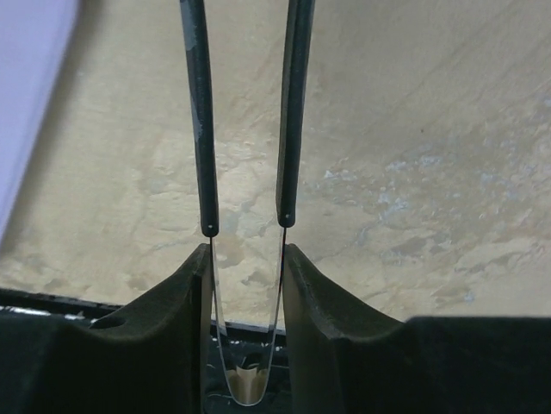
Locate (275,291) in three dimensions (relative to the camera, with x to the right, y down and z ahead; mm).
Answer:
(-1, 60, 264)

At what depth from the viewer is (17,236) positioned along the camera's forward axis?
0.714 feet

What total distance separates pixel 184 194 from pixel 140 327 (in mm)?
151

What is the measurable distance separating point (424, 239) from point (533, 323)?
22.6 centimetres

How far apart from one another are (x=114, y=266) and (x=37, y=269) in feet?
0.17

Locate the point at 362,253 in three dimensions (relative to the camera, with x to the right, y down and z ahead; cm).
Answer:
(5.7, 3.0, 25.1)

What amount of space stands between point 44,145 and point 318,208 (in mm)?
156

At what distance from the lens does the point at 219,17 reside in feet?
0.54

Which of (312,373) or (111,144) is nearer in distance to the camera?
(312,373)

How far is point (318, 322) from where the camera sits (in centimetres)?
7.4

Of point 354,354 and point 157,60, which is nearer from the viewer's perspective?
point 354,354

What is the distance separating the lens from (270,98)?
0.616ft

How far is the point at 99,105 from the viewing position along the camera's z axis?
0.18 meters

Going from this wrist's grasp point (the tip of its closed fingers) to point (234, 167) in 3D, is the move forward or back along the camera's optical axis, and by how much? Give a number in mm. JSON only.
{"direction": "forward", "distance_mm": 58}

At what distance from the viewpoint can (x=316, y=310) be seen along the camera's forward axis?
8.3 cm

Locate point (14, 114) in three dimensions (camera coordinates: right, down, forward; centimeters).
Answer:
(-12.8, -4.5, 17.5)

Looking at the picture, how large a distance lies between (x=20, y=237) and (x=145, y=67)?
0.14 m

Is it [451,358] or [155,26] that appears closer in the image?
[451,358]

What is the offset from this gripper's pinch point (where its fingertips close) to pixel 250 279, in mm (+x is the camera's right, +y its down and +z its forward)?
(-7, 32, 106)

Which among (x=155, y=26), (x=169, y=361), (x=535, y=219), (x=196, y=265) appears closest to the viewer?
(x=169, y=361)

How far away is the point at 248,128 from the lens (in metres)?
0.20

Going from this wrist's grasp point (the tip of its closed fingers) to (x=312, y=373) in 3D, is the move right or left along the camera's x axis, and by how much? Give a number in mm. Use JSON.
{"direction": "right", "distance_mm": 18}

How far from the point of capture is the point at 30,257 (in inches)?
8.96

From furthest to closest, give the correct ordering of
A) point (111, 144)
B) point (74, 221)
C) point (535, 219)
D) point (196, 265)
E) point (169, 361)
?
point (535, 219) > point (74, 221) > point (111, 144) > point (196, 265) > point (169, 361)

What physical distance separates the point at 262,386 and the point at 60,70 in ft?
0.91

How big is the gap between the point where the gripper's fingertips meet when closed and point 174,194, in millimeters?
83

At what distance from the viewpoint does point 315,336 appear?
2.65 inches
